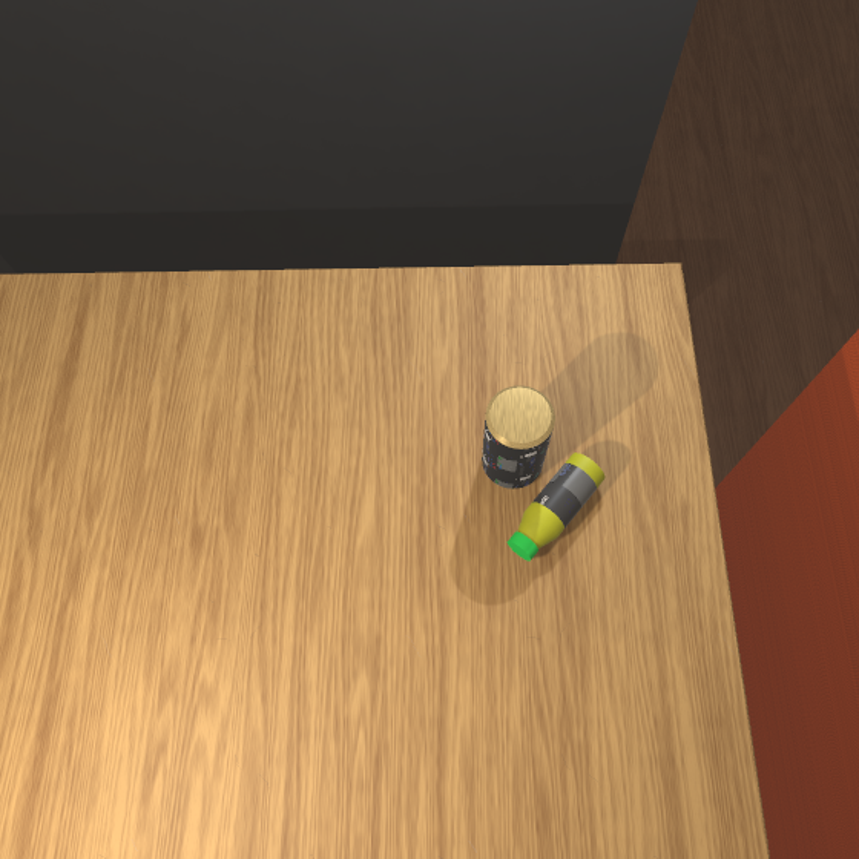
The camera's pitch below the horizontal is 66 degrees.
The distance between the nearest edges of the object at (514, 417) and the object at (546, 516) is 0.6 in.
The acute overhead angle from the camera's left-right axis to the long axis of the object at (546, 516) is 50 degrees.
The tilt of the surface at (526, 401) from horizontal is 0 degrees.
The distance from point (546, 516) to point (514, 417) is 4.4 in.
